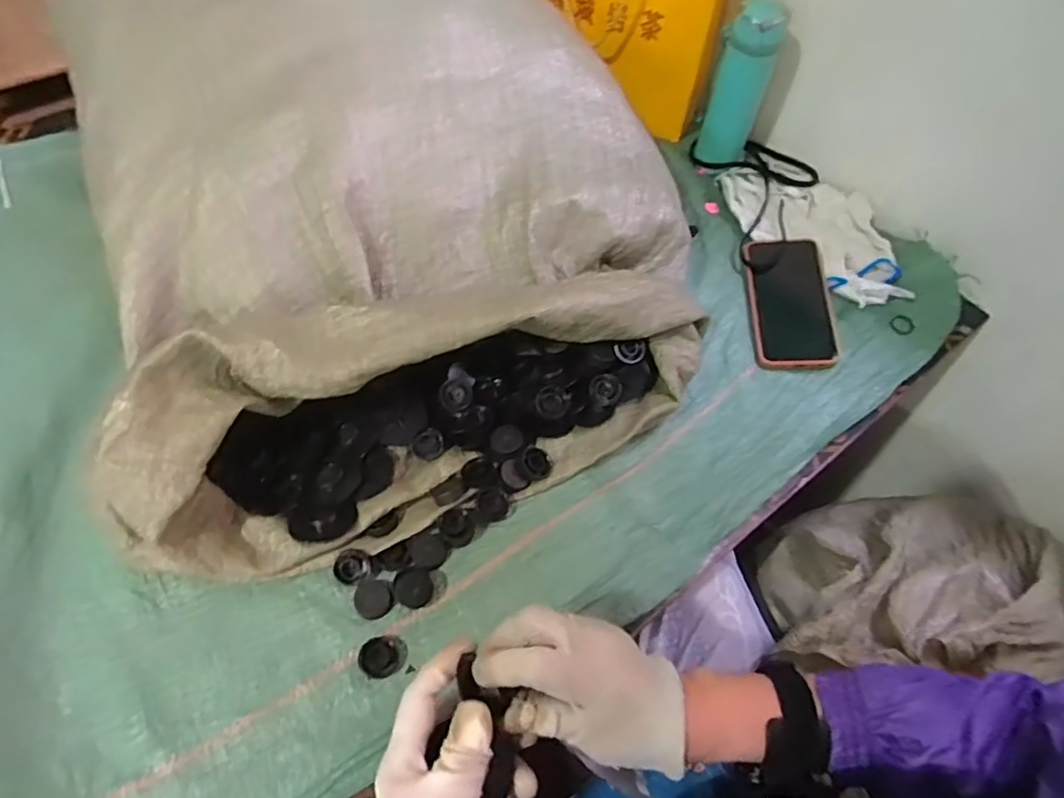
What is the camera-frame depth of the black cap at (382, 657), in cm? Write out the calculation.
Opposite edges: (357, 657), (407, 657)
Actual span across the line of sight: about 3.6 cm
Apparent span = 407 - 357 = 50 px
Focal length: about 620 px
Depth = focal length * actual span / apparent span = 620 * 3.6 / 50 = 44.6 cm
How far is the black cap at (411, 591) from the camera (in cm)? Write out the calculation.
Opposite edges: (392, 589), (435, 589)
Actual span across the line of sight: about 3.3 cm
Apparent span = 435 - 392 = 43 px
Depth = focal length * actual span / apparent span = 620 * 3.3 / 43 = 47.6 cm
